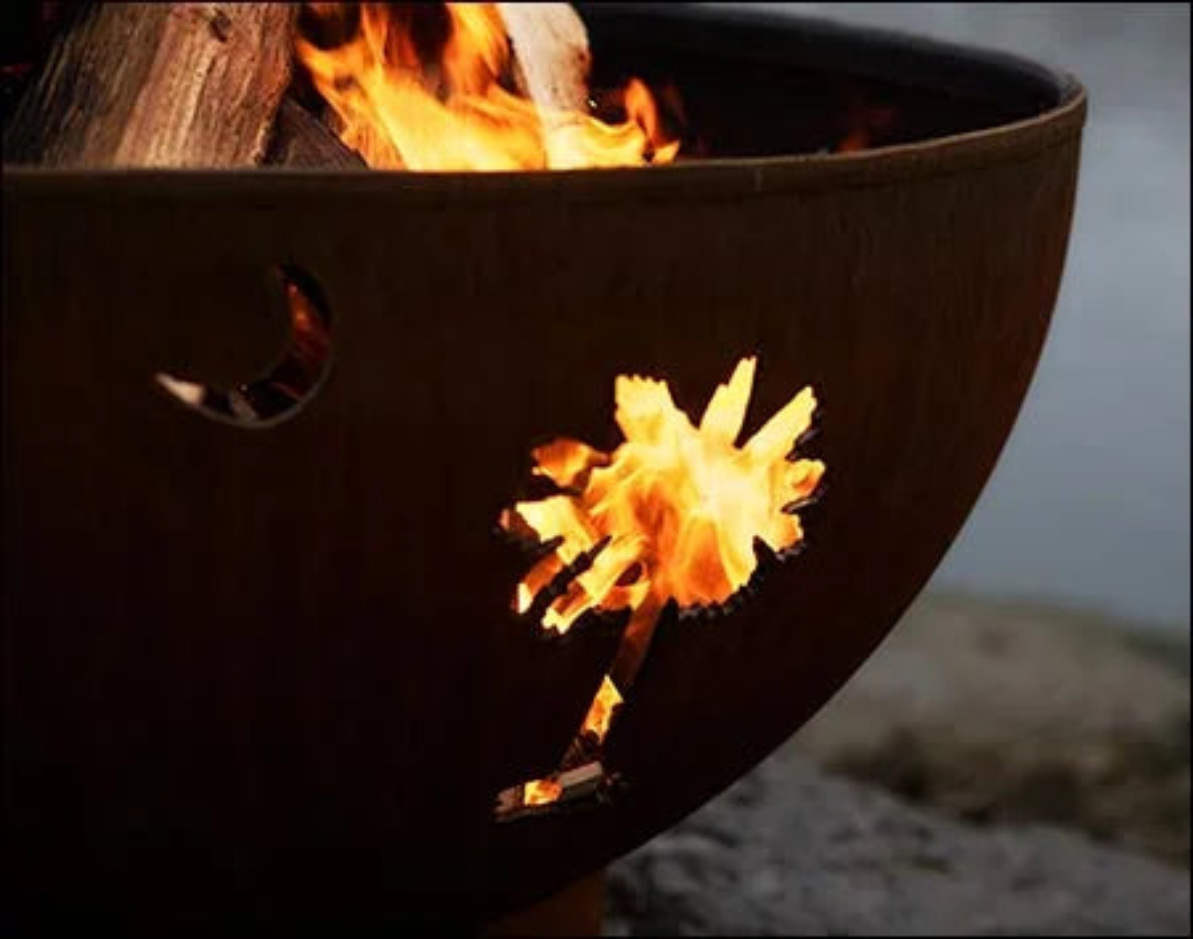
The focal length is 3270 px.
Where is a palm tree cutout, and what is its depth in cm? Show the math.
Location: (656, 534)
Endpoints: (497, 810), (751, 359)
Size in the image = √((751 - 497)² + (810 - 359)²) = 518 px
True size ≈ 25.0 cm
Depth = focal length × true size / size in the image = 3270 × 25.0 / 518 = 157.8 cm
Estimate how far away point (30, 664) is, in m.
1.471
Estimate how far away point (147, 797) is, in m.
1.530
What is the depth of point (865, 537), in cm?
164.8
